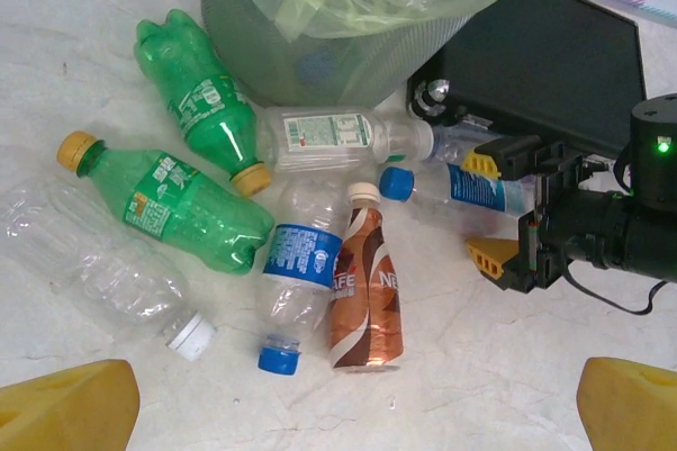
Out of the yellow-capped green bottle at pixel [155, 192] and the blue cap at pixel [396, 180], the one positioned closer to the gripper's fingertips is the yellow-capped green bottle.
Which way the white cap at pixel [196, 335] moves to reach the blue cap at pixel [396, 180], left or right in the image: right.
Vertical direction of the white cap at pixel [196, 335] from the yellow-capped green bottle in the frame: down
